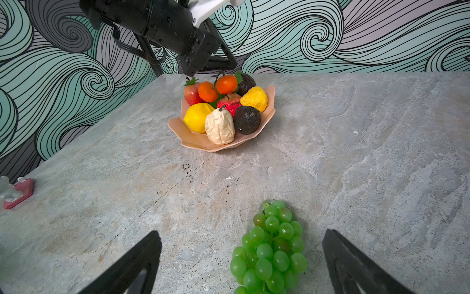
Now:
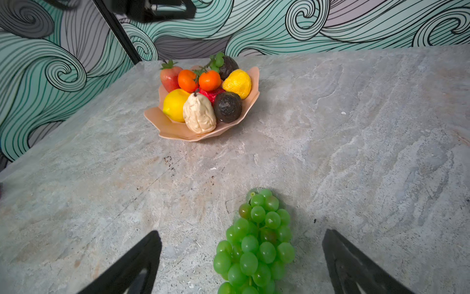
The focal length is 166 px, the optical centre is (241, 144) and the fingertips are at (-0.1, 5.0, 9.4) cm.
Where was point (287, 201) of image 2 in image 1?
[299, 214]
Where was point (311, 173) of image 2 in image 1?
[323, 189]
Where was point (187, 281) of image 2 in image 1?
[202, 284]
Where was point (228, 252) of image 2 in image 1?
[244, 258]
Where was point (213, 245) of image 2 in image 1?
[228, 251]
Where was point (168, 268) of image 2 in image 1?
[184, 270]
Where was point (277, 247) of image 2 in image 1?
[291, 257]
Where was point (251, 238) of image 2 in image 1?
[266, 245]
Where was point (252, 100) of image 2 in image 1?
[267, 116]
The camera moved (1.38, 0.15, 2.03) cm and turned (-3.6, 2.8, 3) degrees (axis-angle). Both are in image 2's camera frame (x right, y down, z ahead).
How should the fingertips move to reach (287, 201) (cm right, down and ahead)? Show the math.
Same point in image 1: (299, 214)
Lens distortion: small
With the camera's turn undone = (299, 214) rotated by (3.6, -2.8, -3) degrees = (292, 198)
Disparity in x = 292 - 287 = 5 px, too small to triangulate
Depth: about 24.3 cm
Right of the camera: about 6.7 cm
Down from the camera: about 7.7 cm
Offset = (right, down, depth) - fingertips = (6.7, 7.7, 24.3) - (-0.1, 5.0, 9.4) = (6.8, 2.7, 14.9) cm
Between the fingers? no
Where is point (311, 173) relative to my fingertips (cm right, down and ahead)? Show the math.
Same point in image 1: (323, 189)
Lens distortion: small
With the camera's turn undone = (323, 189) rotated by (3.6, -2.8, -3) degrees = (314, 173)
Disparity in x = 314 - 311 = 3 px, too small to triangulate
Depth: about 26.2 cm
Right of the camera: about 11.1 cm
Down from the camera: about 4.3 cm
Offset = (right, down, depth) - fingertips = (11.1, 4.3, 26.2) - (-0.1, 5.0, 9.4) = (11.2, -0.7, 16.8) cm
Between the fingers? no
